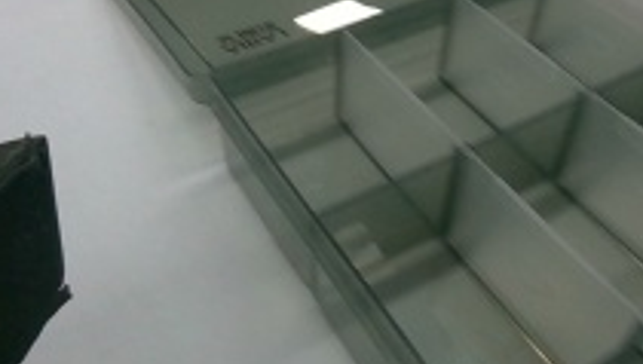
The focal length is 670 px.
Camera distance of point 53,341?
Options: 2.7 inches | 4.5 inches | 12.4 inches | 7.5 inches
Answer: 7.5 inches
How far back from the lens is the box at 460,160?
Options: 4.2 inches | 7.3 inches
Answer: 7.3 inches
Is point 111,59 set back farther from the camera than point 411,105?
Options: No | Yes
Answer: Yes
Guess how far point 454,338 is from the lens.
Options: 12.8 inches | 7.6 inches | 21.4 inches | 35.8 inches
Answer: 7.6 inches
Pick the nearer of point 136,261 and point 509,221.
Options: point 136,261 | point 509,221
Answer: point 509,221
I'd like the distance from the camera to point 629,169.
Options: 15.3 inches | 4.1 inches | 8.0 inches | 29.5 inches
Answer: 8.0 inches
